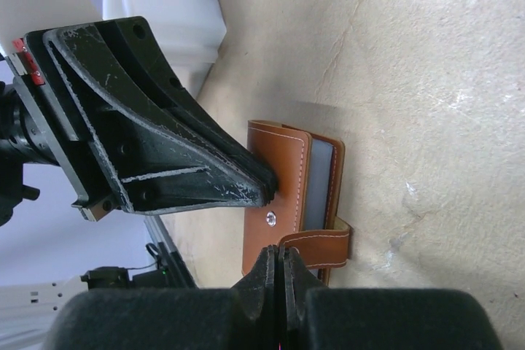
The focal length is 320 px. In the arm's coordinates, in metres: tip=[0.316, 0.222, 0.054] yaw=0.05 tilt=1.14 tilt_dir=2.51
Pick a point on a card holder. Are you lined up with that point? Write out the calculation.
Card holder: at (278, 142)
Where the gripper would land if it went straight down: (320, 226)
Gap right in the image ≈ -0.028 m
Gap up in the image ≈ 0.040 m
Image right, in the arm's axes = (cos(yaw), sin(yaw)) = (cos(0.05), sin(0.05)) = (0.999, 0.050)
Image up, in the arm's axes = (-sin(yaw), cos(yaw)) = (-0.050, 0.999)
Move = gap right × image right + gap up × image up = -0.028 × (0.999, 0.050) + 0.040 × (-0.050, 0.999) = (-0.030, 0.039) m
Goal = tip + move = (0.316, 0.222) + (-0.030, 0.039) = (0.286, 0.261) m
Distance to move = √((-0.030)² + 0.039²) = 0.049 m
Lined up (within 0.02 m)? 0.049 ≥ 0.02, so no
